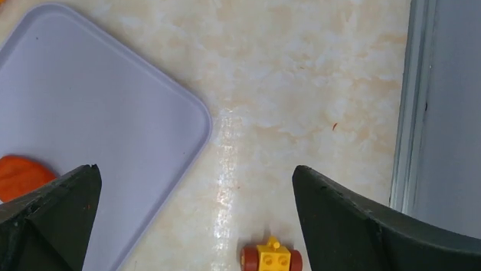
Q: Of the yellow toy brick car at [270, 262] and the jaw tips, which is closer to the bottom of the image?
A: the yellow toy brick car at [270, 262]
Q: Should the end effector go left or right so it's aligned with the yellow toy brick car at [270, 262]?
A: right
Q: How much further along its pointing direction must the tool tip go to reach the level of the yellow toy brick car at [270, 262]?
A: approximately 3.1 centimetres
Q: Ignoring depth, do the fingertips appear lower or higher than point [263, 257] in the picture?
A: higher
